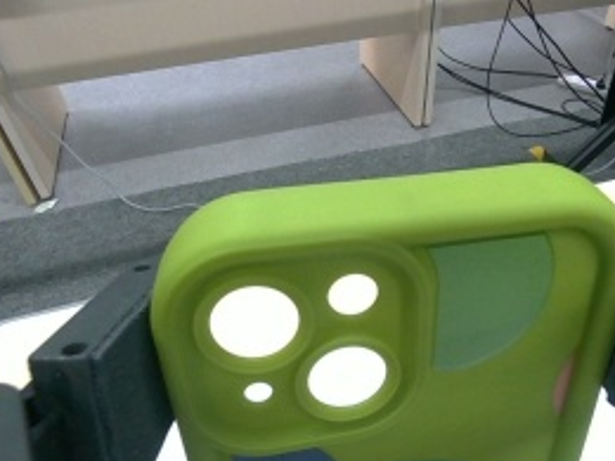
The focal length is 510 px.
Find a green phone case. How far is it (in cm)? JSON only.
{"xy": [393, 351], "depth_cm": 7.2}
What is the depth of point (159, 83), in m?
2.07
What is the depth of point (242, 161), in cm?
162.7
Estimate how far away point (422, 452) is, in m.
0.08
